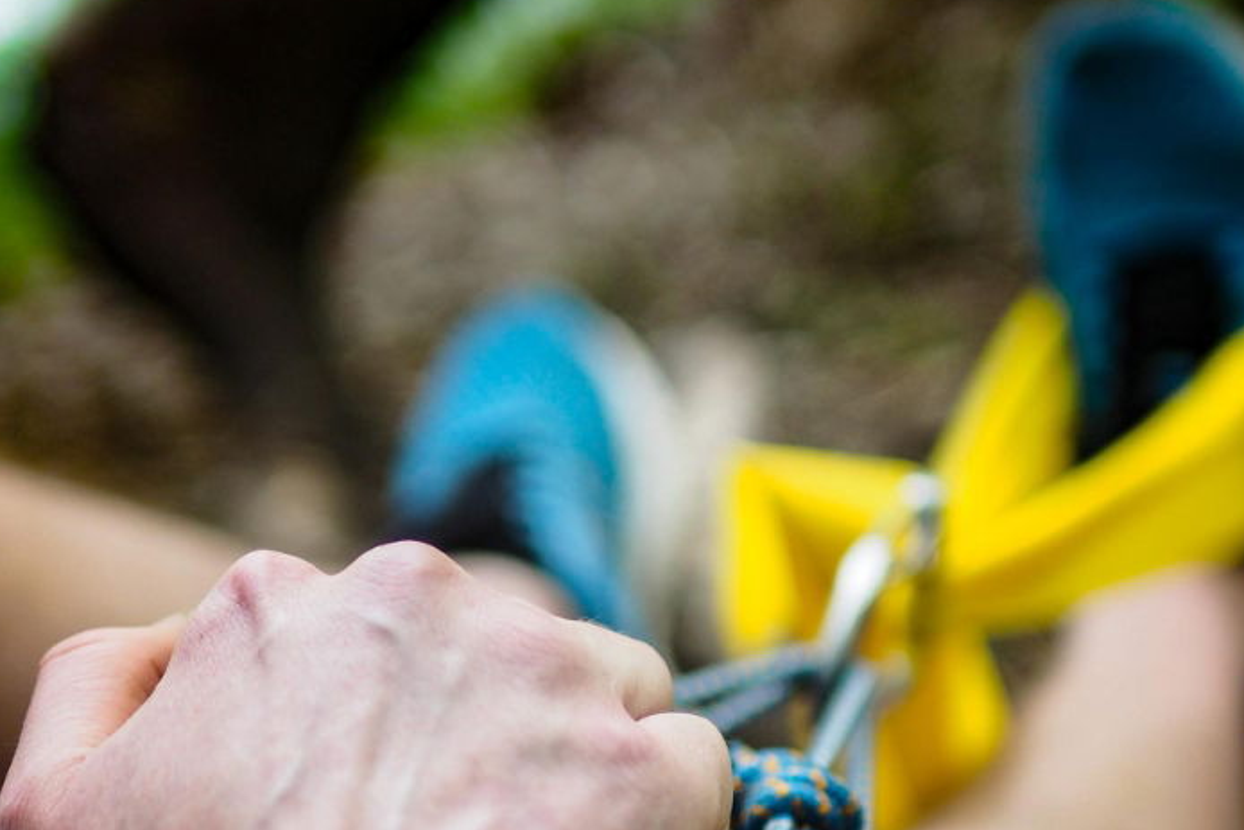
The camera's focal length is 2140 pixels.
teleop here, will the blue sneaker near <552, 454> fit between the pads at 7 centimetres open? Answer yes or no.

No.

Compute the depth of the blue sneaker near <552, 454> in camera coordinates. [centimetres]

81.5 centimetres.

